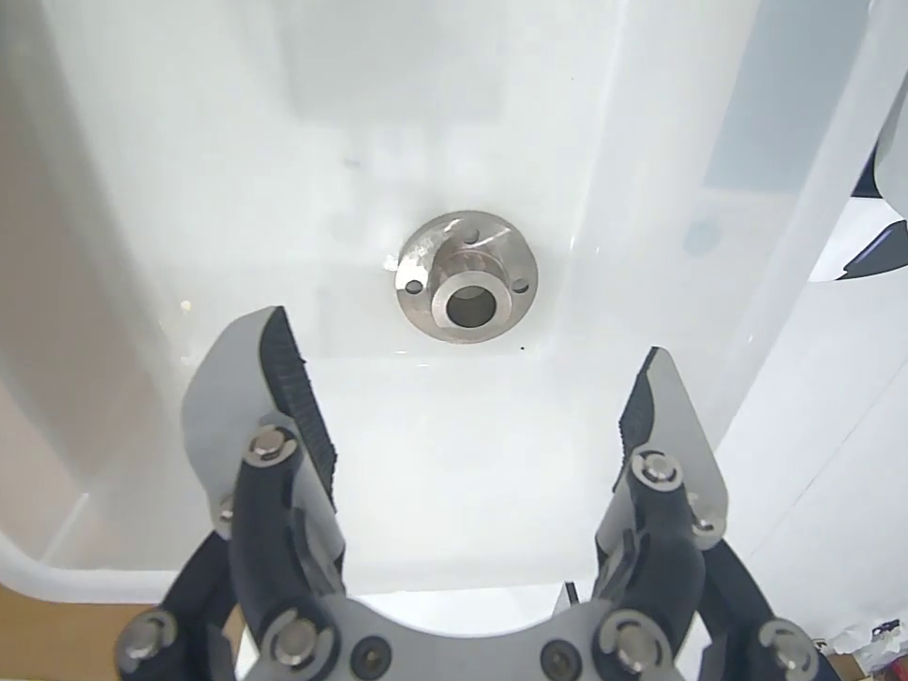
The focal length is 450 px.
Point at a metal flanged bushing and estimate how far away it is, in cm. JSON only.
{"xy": [466, 280], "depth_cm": 15.5}
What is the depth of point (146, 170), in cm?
14.6
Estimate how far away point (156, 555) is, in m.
0.13
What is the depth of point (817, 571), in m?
1.89
